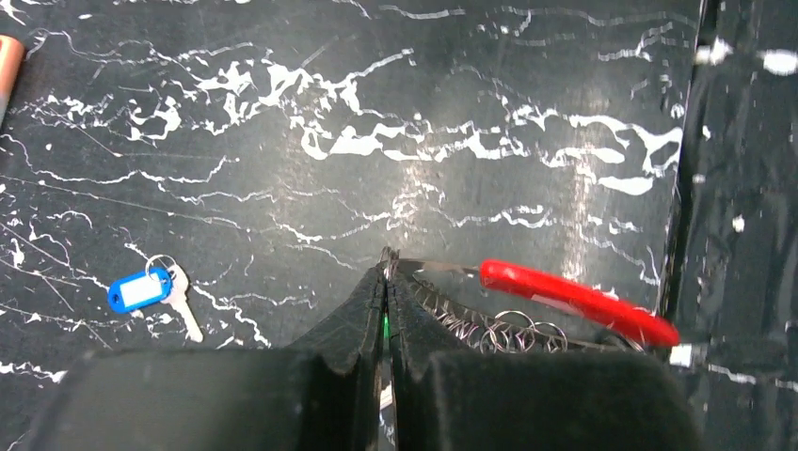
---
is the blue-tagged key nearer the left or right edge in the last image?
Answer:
Left.
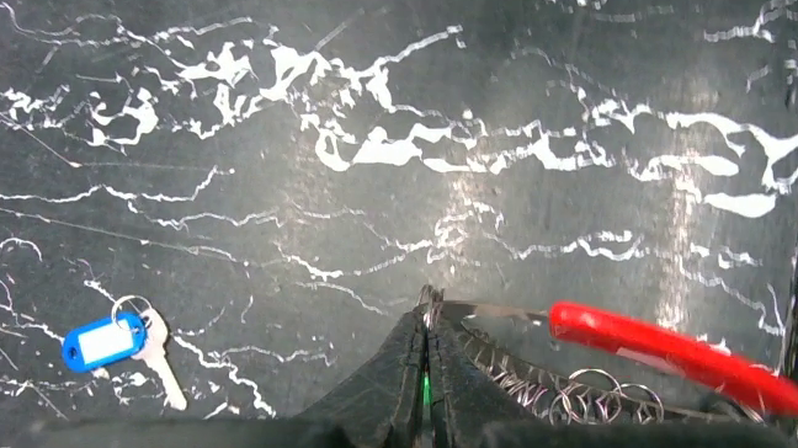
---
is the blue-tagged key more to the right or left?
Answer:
Left.
